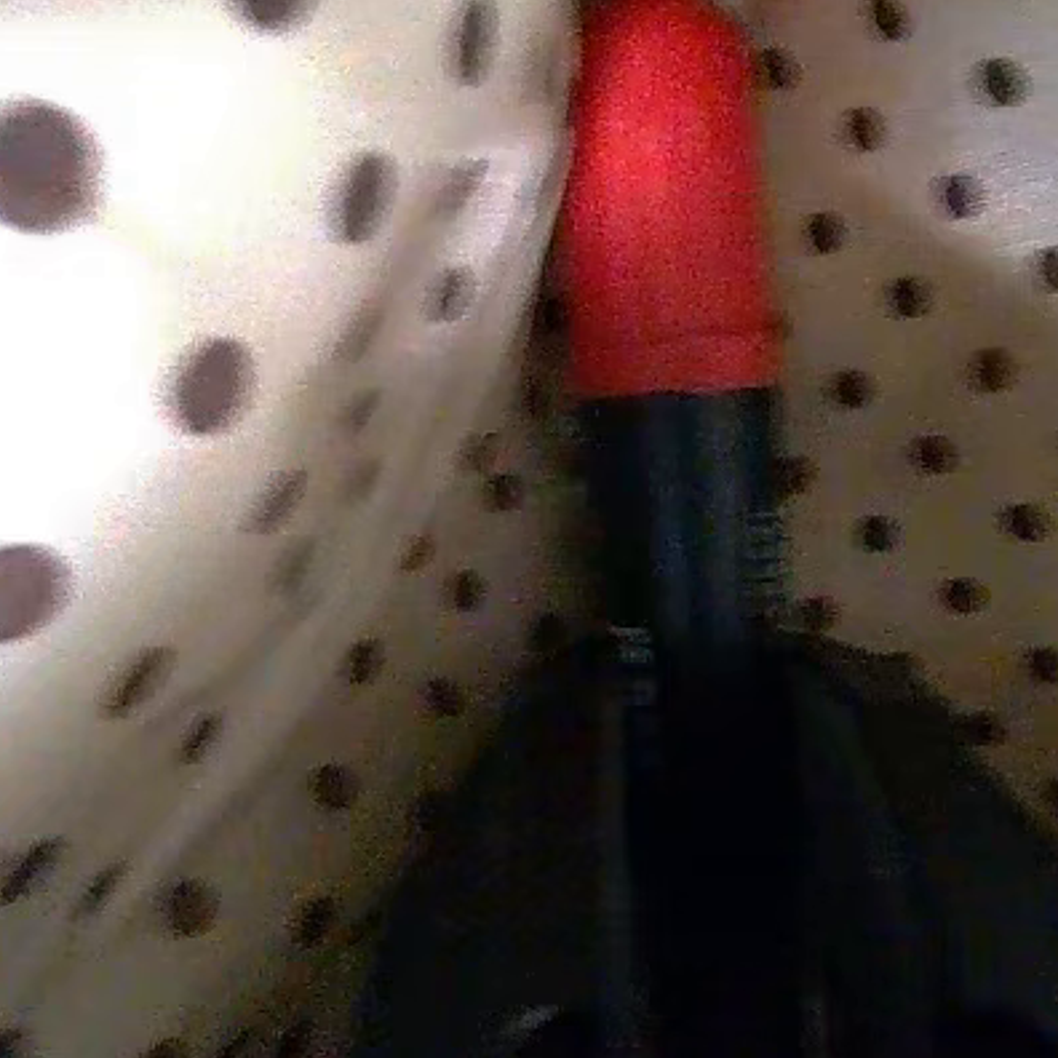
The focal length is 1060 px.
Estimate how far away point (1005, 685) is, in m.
0.100
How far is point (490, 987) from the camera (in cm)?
6.3
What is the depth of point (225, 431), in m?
0.066
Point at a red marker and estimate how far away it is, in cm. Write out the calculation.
Pixel: (661, 188)
Opposite edges: (570, 321), (770, 303)
Size in the image = √((770 − 570)² + (321 − 303)²) = 201 px
Actual size ≈ 1.7 cm
Distance = focal length × actual size ÷ size in the image = 1060 × 1.7 ÷ 201 = 9.0 cm
